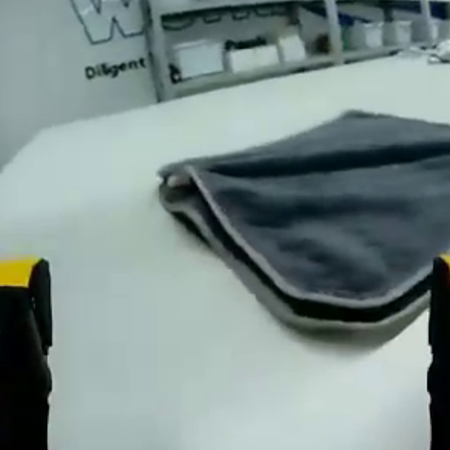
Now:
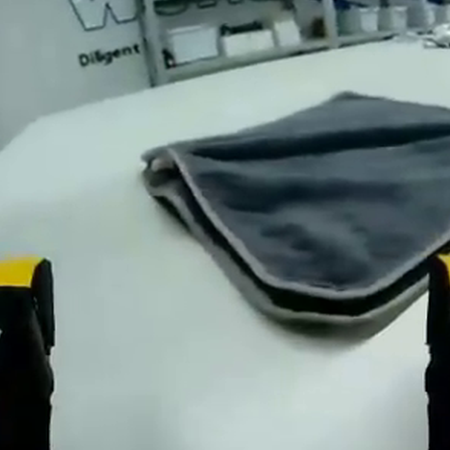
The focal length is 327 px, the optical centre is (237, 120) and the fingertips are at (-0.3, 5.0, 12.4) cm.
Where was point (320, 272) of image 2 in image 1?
[338, 283]
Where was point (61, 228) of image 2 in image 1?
[76, 242]
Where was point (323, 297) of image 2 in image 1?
[343, 306]
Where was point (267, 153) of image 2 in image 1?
[274, 171]
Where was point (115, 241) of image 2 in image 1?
[133, 255]
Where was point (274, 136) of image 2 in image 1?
[281, 155]
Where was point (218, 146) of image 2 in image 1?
[229, 163]
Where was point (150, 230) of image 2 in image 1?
[166, 244]
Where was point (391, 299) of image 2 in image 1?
[403, 307]
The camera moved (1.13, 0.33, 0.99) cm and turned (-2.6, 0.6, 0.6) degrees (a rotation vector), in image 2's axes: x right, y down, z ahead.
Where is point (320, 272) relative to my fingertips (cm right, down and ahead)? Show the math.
Same point in image 1: (338, 283)
Lens distortion: too large to triangulate
Estimated depth ≈ 16.0 cm
Right of the camera ≈ 4.5 cm
Down from the camera ≈ 8.3 cm
From the fingertips = (right, down, depth) − fingertips = (4.5, 8.3, 16.0) − (-0.3, 5.0, 12.4) = (4.8, 3.3, 3.6) cm
Is that point where the fingertips would close? no
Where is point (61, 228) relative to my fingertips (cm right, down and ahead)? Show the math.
Same point in image 1: (76, 242)
Lens distortion: too large to triangulate
Estimated depth ≈ 27.0 cm
Right of the camera ≈ -16.9 cm
Down from the camera ≈ 10.5 cm
From the fingertips = (right, down, depth) − fingertips = (-16.9, 10.5, 27.0) − (-0.3, 5.0, 12.4) = (-16.6, 5.5, 14.6) cm
Is that point where the fingertips would close? no
